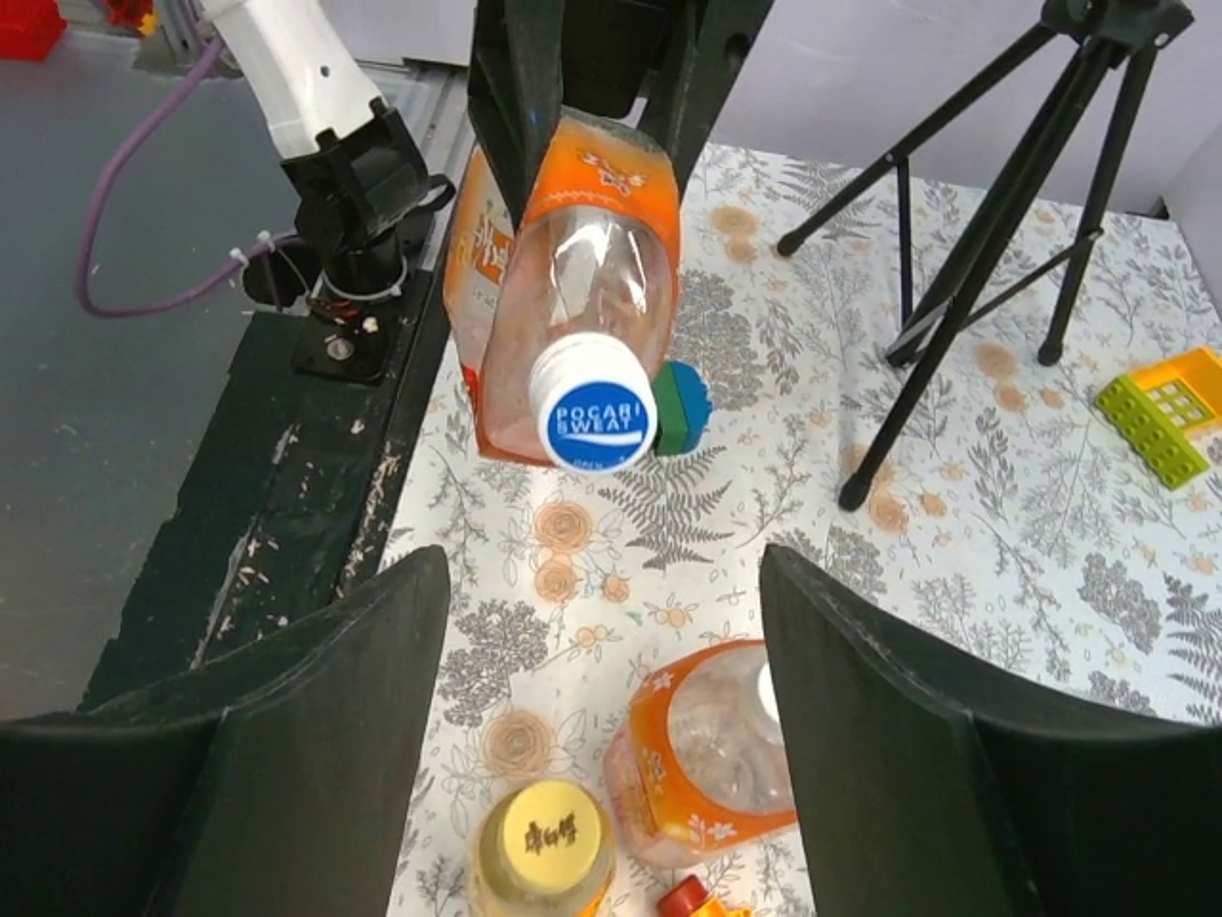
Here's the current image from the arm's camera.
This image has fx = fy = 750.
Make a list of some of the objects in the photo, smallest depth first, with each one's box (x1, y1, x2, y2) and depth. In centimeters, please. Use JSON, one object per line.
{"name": "bottle with yellow cap", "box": [468, 779, 615, 917], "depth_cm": 21.6}
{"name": "black tripod", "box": [777, 0, 1193, 510], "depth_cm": 36.7}
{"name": "green toy block", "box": [651, 363, 689, 457], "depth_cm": 53.4}
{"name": "blue and green object", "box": [653, 361, 712, 457], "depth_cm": 54.6}
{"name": "yellow toy block", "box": [1096, 348, 1222, 489], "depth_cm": 59.5}
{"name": "green toy block", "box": [1094, 376, 1209, 489], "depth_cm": 59.6}

